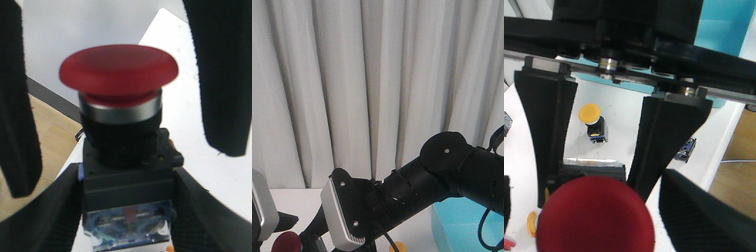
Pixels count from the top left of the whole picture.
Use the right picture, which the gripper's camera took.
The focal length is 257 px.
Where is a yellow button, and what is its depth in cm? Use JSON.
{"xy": [590, 113], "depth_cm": 41.1}
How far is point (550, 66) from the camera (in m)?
0.105
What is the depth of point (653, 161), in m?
0.113
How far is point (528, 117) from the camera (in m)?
0.115
